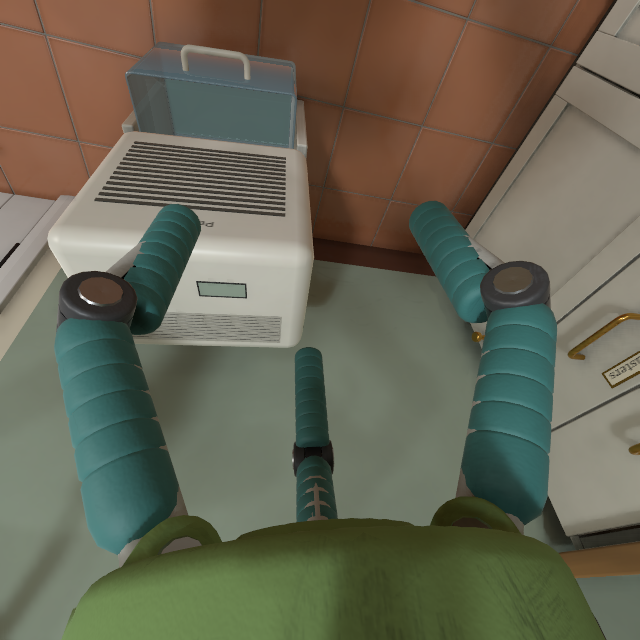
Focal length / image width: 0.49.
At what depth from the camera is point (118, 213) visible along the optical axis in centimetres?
40.8

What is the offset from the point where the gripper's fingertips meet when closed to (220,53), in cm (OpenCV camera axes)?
(-15.5, -41.4, 40.2)

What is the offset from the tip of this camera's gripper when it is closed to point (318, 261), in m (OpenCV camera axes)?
(0.000, -0.160, 0.851)

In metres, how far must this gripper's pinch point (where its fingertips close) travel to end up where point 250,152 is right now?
0.519

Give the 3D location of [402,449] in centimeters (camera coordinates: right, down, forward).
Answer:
(16.6, 26.0, 66.4)

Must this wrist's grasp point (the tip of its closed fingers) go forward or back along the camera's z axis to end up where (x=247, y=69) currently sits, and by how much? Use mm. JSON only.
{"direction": "forward", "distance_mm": 420}

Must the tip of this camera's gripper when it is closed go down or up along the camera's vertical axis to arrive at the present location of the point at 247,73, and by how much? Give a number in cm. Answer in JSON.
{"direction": "up", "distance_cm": 39.9}

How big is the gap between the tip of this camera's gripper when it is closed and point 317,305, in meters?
0.736

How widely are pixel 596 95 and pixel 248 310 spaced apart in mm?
735

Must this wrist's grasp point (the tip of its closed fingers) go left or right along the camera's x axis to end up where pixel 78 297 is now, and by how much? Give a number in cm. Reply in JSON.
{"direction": "left", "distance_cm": 4.4}

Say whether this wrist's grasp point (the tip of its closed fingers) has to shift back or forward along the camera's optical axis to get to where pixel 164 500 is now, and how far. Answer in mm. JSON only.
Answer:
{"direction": "back", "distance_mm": 75}

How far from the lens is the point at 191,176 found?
0.485 m

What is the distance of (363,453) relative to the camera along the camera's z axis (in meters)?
0.641

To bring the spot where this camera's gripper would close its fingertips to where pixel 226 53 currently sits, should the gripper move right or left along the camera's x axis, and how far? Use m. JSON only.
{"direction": "left", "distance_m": 0.146}

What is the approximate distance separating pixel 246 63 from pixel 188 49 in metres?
0.090

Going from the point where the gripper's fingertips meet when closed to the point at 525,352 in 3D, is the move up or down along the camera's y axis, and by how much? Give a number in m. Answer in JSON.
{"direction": "down", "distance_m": 0.021}

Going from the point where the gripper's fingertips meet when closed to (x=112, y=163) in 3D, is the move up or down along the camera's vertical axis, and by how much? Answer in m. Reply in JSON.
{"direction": "up", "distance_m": 0.213}

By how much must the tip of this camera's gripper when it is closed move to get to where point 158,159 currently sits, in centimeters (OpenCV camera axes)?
(-24.1, -23.0, 37.4)

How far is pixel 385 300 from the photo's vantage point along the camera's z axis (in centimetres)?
93.8
